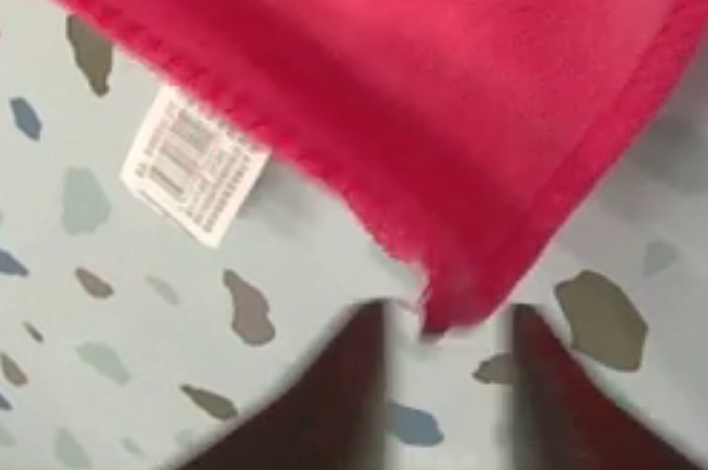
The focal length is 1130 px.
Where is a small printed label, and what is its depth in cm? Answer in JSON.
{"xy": [196, 167], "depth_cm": 22.0}
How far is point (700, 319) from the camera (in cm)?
18.8
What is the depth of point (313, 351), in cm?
12.2
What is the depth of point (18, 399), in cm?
30.0
